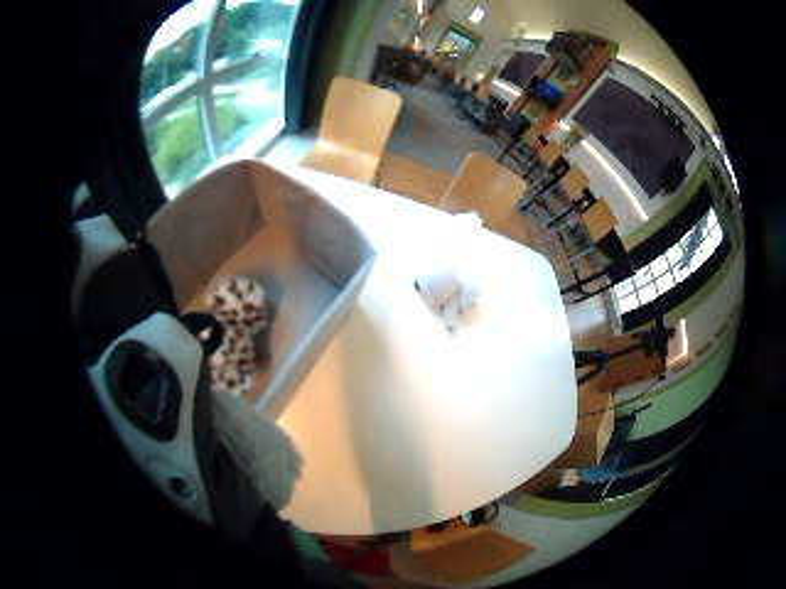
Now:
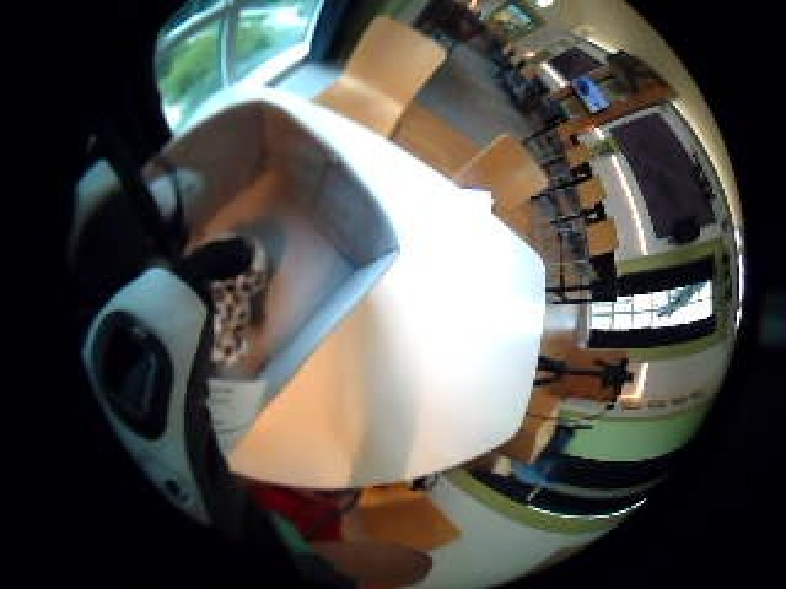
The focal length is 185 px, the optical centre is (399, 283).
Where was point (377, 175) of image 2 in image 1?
[360, 216]
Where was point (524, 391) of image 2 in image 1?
[569, 395]
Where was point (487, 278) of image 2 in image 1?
[492, 287]
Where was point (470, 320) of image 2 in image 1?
[485, 332]
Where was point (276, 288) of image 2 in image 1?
[278, 328]
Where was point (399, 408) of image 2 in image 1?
[427, 441]
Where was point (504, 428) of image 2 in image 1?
[557, 439]
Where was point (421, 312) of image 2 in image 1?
[429, 333]
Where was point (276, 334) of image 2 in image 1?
[281, 372]
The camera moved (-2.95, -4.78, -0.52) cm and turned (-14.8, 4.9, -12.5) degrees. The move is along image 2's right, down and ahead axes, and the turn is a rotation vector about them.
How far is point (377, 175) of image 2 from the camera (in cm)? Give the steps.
In image 1: (360, 216)
Lens distortion: too large to triangulate
Depth by eye: about 37.2 cm
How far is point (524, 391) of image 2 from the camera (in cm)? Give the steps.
In image 1: (569, 395)
Lens distortion: too large to triangulate
Depth by eye: about 53.6 cm
